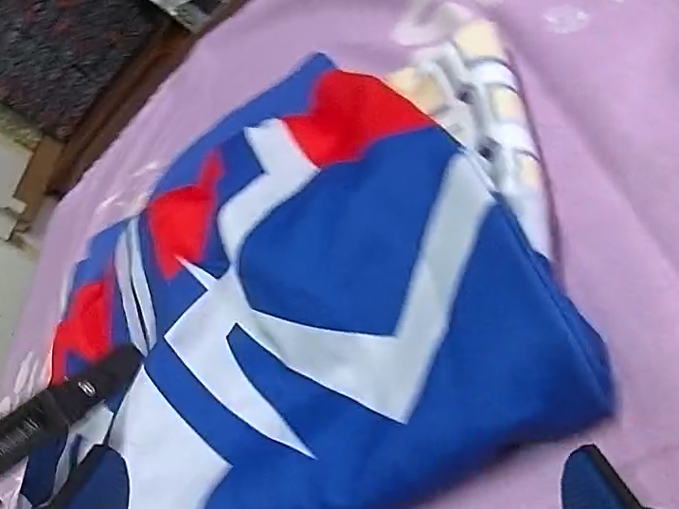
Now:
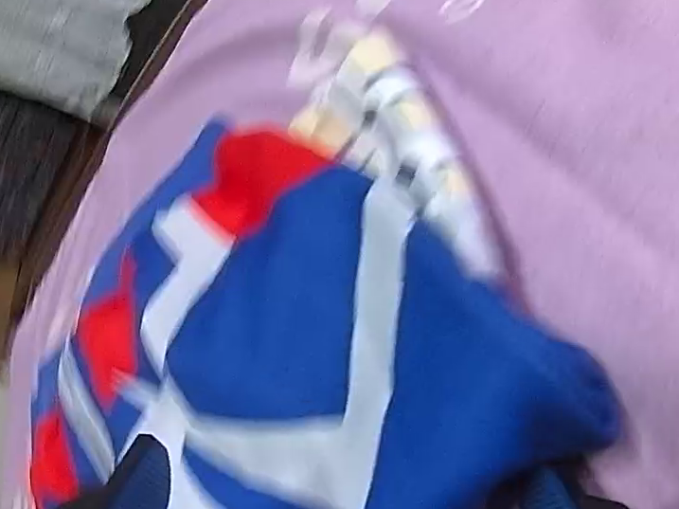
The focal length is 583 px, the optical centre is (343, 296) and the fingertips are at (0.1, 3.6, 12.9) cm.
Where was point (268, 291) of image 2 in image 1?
[346, 217]
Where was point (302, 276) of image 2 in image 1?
[380, 212]
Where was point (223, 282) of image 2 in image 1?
[305, 199]
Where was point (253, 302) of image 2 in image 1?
[330, 222]
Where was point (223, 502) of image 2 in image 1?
[269, 387]
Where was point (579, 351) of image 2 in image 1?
[592, 323]
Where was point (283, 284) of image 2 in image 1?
[361, 214]
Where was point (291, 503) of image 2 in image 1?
[331, 396]
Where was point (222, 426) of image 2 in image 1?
[279, 320]
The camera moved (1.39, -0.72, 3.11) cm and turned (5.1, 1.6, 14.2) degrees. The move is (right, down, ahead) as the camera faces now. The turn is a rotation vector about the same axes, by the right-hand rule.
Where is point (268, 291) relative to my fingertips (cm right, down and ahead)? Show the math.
In image 1: (346, 217)
Lens distortion: small
Without the rotation = (346, 217) rotated by (-5.1, -1.6, -14.2) degrees = (317, 272)
Disparity in x = 317 - 268 = 49 px
Pixels from centre = 317 - 343 = -26 px
Depth = (focal length × move right - pixels from centre × move ahead) / disparity = (583 × 1.39 - (-26) × 3.11) / 49 = (810.37 - (-80.86)) / 49 = 891.23 / 49 = 18.2 cm
Right of the camera = (x - centre x) × depth / focal length = (268 - 343) × 18.2 / 583 = -2.3 cm
Down from the camera = (y - centre y) × depth / focal length = (291 - 296) × 18.2 / 583 = -0.2 cm
From the fingertips = (right, down, depth) - fingertips = (-2.3, -0.2, 18.2) - (0.1, 3.6, 12.9) = (-2.4, -3.8, 5.3) cm
Would the fingertips close on that exact spot? no
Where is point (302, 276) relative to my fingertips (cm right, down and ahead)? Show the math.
In image 1: (380, 212)
Lens distortion: small
Without the rotation = (380, 212) rotated by (-5.1, -1.6, -14.2) degrees = (348, 260)
Disparity in x = 348 - 302 = 46 px
Pixels from centre = 348 - 343 = 5 px
Depth = (focal length × move right - pixels from centre × move ahead) / disparity = (583 × 1.39 - 5 × 3.11) / 46 = (810.37 - 15.55) / 46 = 794.82 / 46 = 17.3 cm
Right of the camera = (x - centre x) × depth / focal length = (302 - 343) × 17.3 / 583 = -1.2 cm
Down from the camera = (y - centre y) × depth / focal length = (276 - 296) × 17.3 / 583 = -0.6 cm
From the fingertips = (right, down, depth) - fingertips = (-1.2, -0.6, 17.3) - (0.1, 3.6, 12.9) = (-1.3, -4.2, 4.4) cm
Would the fingertips close on that exact spot? no
